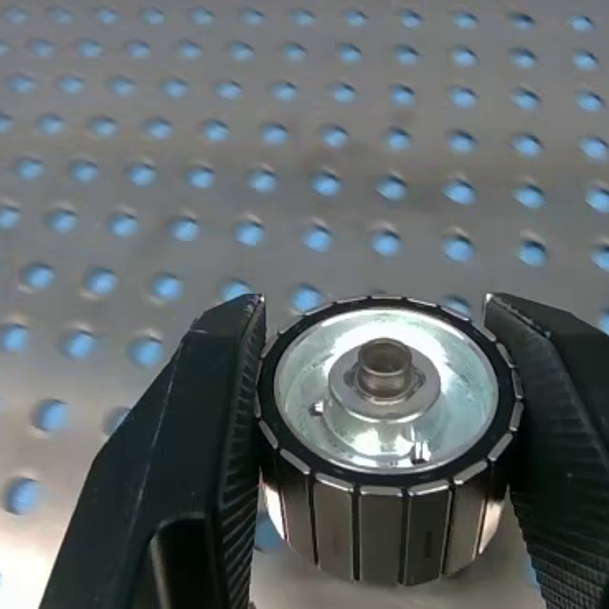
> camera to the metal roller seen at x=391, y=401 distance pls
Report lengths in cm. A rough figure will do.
About 8 cm.
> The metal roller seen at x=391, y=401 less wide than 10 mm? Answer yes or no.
No.
